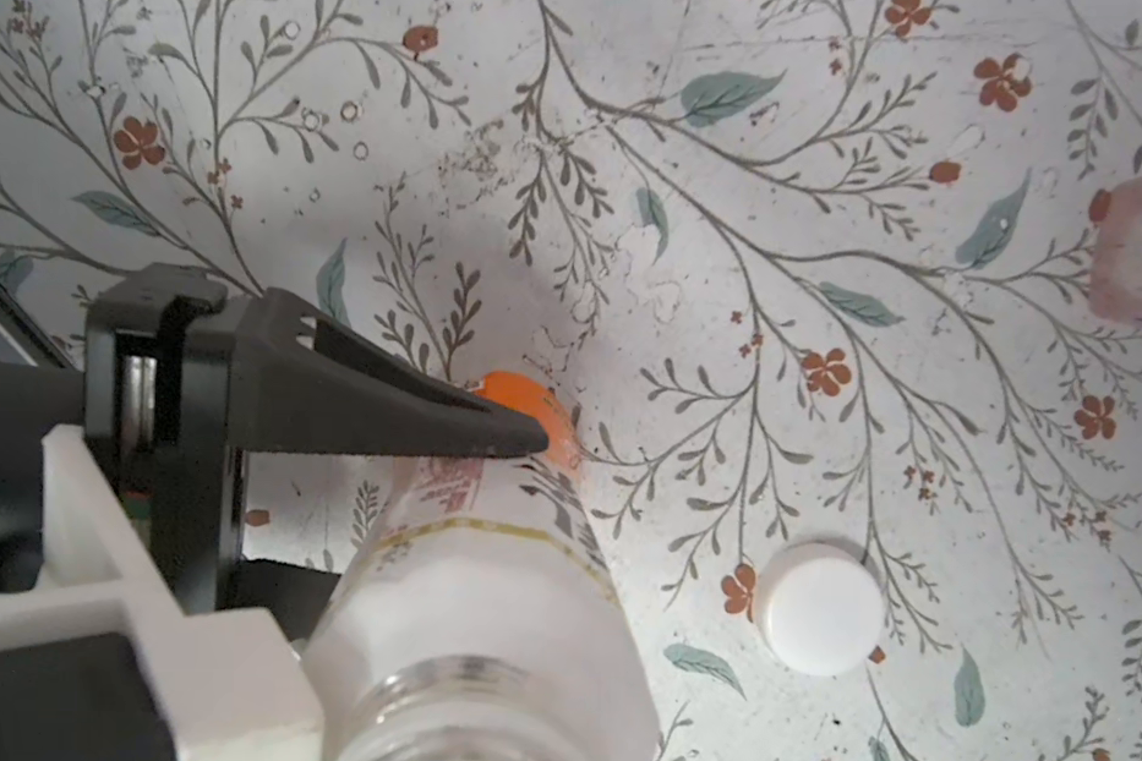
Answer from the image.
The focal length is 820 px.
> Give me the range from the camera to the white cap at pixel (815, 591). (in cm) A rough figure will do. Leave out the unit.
27
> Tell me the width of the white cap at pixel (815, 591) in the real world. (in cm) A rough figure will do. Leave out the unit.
4
